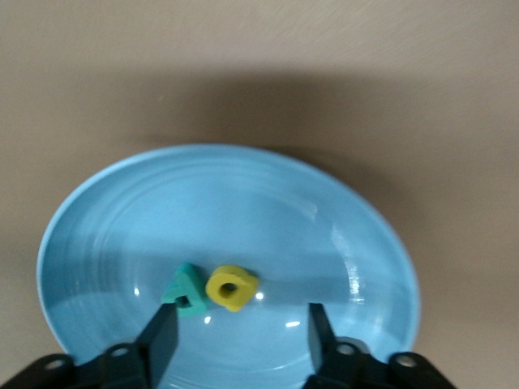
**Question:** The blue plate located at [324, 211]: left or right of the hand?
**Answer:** Right, judging by the image.

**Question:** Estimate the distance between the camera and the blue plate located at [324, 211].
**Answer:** Roughly 0.152 metres.

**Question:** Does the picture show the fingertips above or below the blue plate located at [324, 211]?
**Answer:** In the picture, the fingertips are below the blue plate located at [324, 211].

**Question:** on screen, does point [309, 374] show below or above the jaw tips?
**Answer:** In the picture, point [309, 374] is below the jaw tips.

